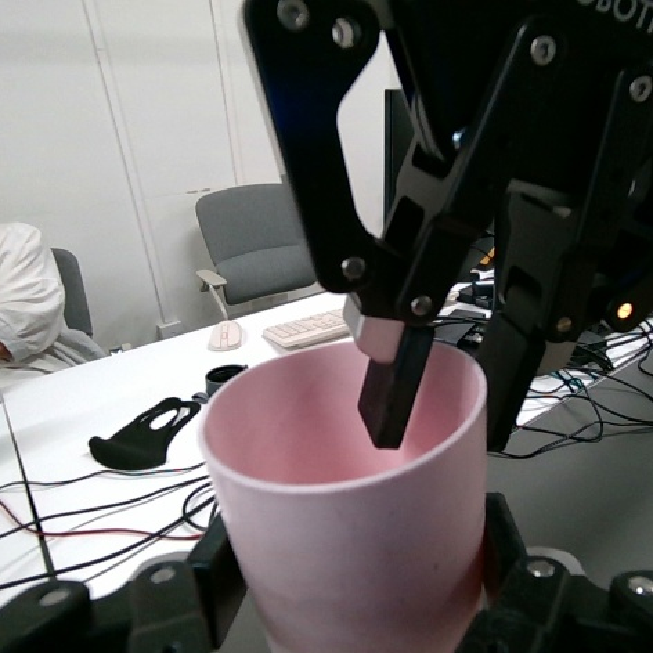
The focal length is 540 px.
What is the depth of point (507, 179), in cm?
12.4
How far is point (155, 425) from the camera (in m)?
0.83
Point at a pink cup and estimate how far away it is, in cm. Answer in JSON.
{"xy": [357, 536], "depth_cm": 10.0}
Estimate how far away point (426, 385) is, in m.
0.15
